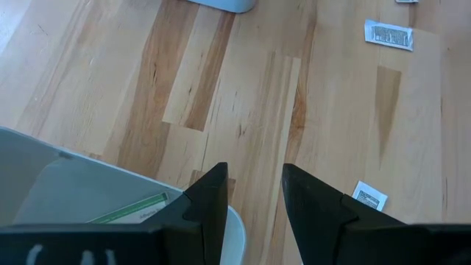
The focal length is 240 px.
Which side of the fingers is the grey tray located at (44,192) on, and how far over, in inches? No need to be exact.
7 in to the left
The green-white strip located at (132,210): nearer than 3 in to the end effector's fingertips? Yes or no?
no
Camera-to-grey tray located at (44,192) range, in inches? No need to be exact.
8 in
In the wrist camera, up or down from the end effector centerline, how far is the grey tray located at (44,192), in inches? No need to be exact.
3 in down
